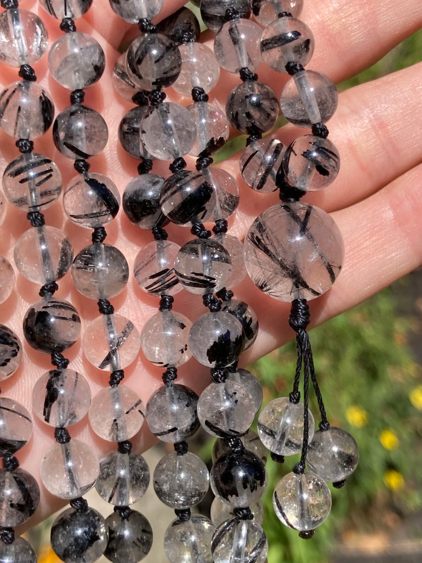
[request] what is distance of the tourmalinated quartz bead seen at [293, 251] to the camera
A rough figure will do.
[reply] Looks like 11 cm.
